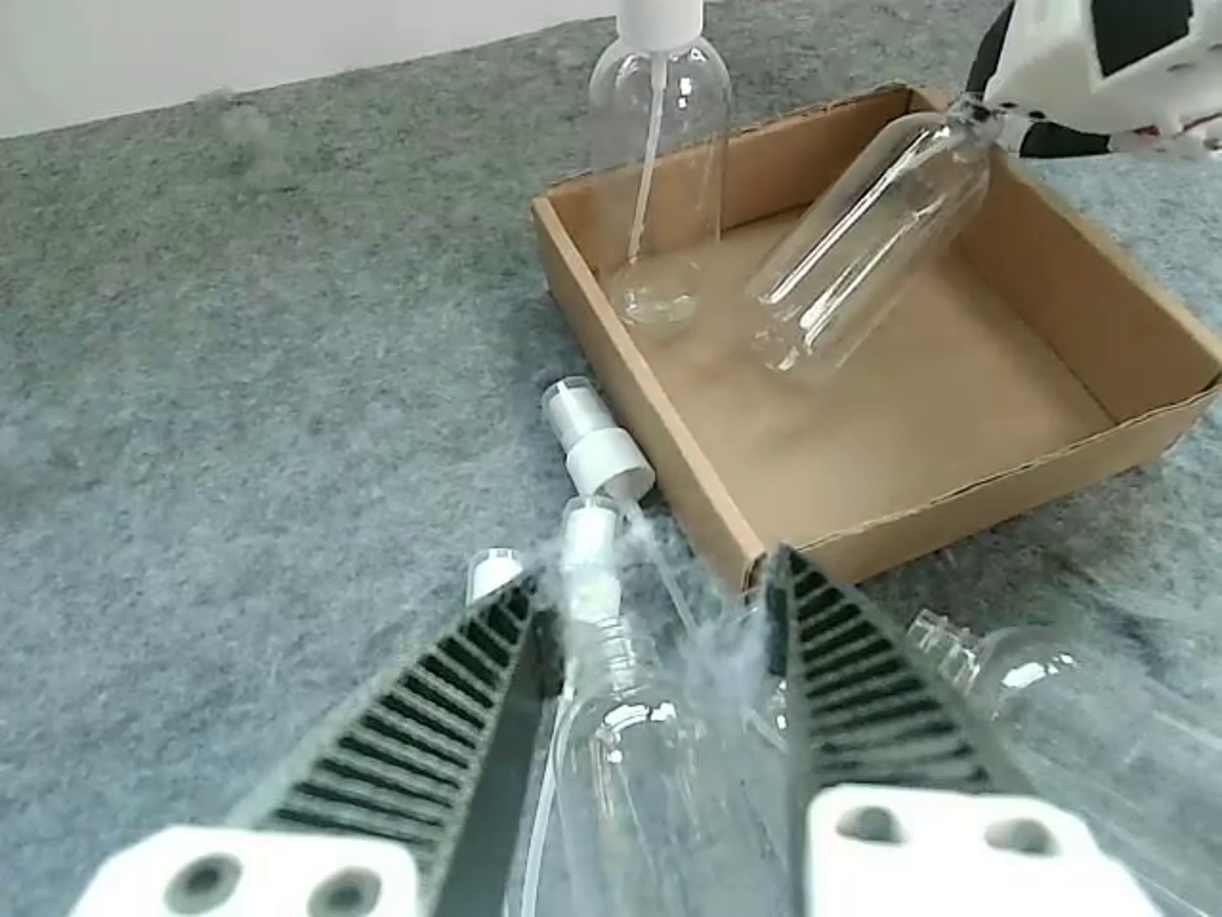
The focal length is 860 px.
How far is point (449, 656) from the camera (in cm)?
11.1
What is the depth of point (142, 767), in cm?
22.3
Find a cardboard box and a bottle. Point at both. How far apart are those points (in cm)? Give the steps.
Cardboard box: at (1033, 371), depth ≈ 28.6 cm
Bottle: at (659, 85), depth ≈ 23.1 cm
Gap in the image plane ≈ 14.5 cm
Depth gap = 28.6 − 23.1 = 5.5 cm
Distance = √(gap in the image plane² + depth gap²) = √(14.5² + 5.5²) = 15.5 cm
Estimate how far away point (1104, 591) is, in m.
0.243
